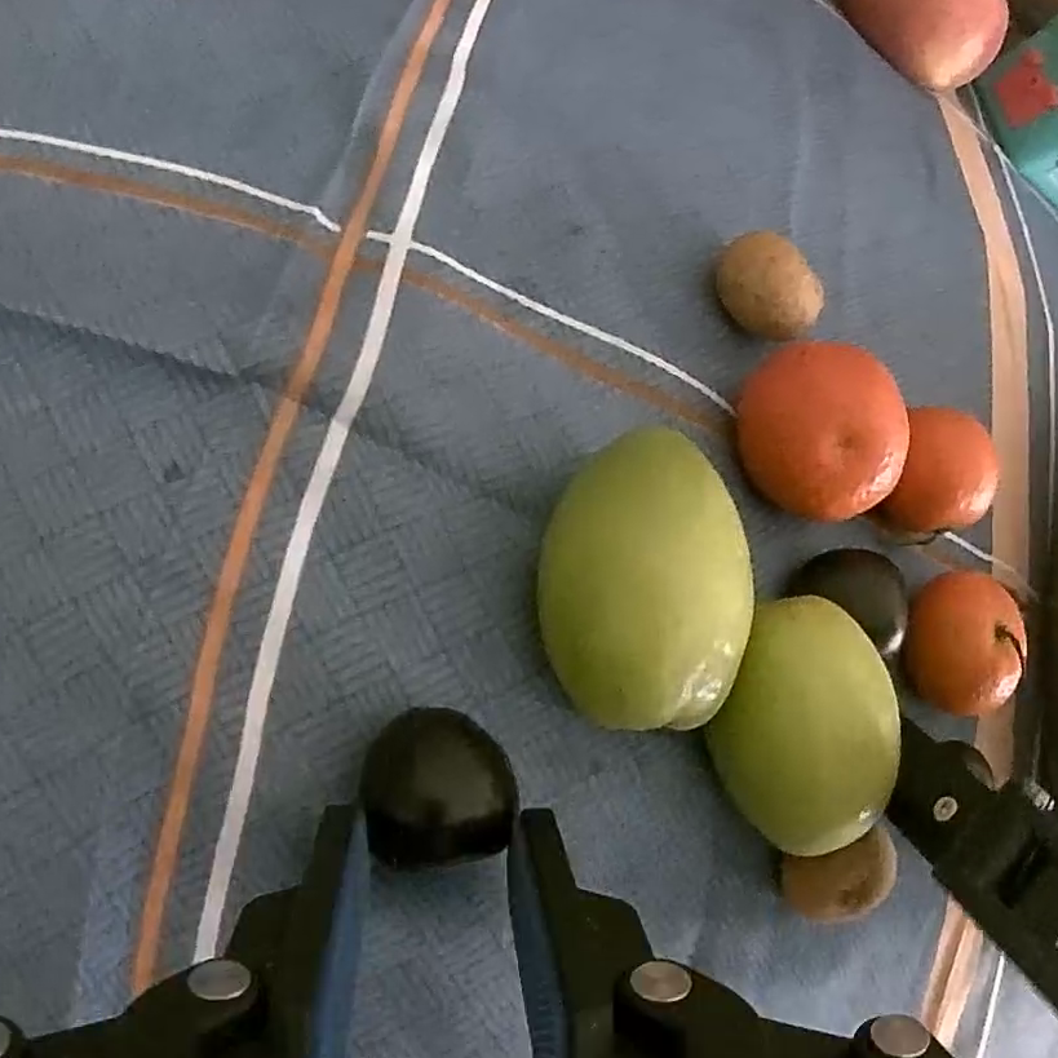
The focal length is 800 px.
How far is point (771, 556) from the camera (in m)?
0.166
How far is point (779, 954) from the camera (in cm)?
15.7
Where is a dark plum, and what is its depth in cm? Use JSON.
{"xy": [438, 786], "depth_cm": 12.2}
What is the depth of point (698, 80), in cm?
18.2
